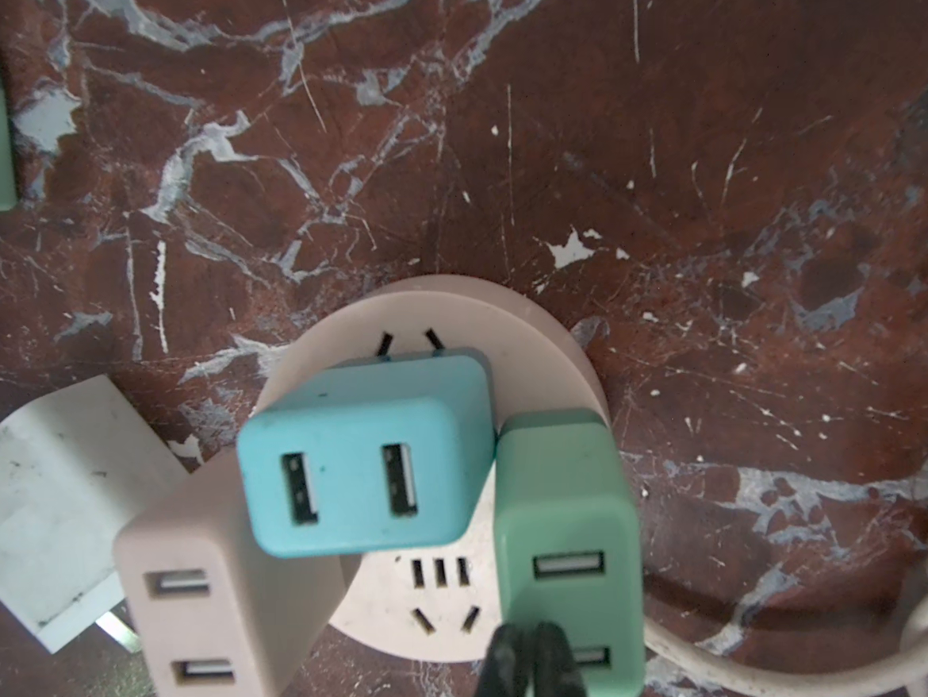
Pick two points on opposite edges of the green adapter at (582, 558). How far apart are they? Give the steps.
Actual size: about 2.5 cm
Edge pixels: (497, 564), (640, 555)
Size in the image = sqrt((640 - 497)^2 + (564 - 555)^2) = 143 px
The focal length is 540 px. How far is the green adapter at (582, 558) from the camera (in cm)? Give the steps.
Distance from the camera = focal length * actual size / size in the image = 540 * 2.5 / 143 = 9.4 cm
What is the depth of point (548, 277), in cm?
15.8
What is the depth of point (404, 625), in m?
0.152
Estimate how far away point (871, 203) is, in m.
0.148
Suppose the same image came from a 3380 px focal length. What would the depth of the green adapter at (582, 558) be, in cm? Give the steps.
Distance from the camera = focal length * actual size / size in the image = 3380 * 2.5 / 143 = 59.1 cm
